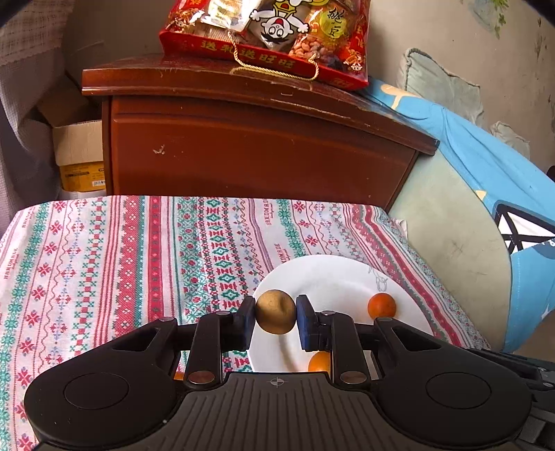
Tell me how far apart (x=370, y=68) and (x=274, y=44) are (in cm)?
38.6

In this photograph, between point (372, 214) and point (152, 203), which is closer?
point (152, 203)

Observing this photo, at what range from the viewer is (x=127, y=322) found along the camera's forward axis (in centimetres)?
17.8

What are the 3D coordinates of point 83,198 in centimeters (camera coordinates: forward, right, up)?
(37.9, -36.5, 7.8)

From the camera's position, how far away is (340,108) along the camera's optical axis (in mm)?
268

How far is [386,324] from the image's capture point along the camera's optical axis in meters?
0.088

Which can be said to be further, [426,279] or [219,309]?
[426,279]

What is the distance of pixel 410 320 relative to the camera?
25.4 cm

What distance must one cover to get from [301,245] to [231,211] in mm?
94

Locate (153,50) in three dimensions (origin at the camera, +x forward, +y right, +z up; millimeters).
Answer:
(458, -310, 469)

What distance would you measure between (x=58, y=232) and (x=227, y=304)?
0.211 metres

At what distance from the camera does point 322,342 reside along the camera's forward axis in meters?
0.102

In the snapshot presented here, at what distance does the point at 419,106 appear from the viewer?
37.4cm

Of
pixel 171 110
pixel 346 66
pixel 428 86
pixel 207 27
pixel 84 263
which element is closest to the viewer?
pixel 84 263

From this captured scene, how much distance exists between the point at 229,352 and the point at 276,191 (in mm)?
223

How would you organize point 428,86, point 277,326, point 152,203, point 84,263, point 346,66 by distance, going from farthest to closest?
point 428,86 → point 346,66 → point 152,203 → point 84,263 → point 277,326

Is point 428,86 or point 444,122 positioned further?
point 428,86

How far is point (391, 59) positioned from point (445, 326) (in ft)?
2.374

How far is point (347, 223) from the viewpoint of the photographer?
0.376 metres

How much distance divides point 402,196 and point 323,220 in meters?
0.181

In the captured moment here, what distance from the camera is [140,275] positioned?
8.57 inches

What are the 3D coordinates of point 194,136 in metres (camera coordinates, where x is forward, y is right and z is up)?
(0.263, -0.095, 0.116)

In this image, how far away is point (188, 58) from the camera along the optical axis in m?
0.332
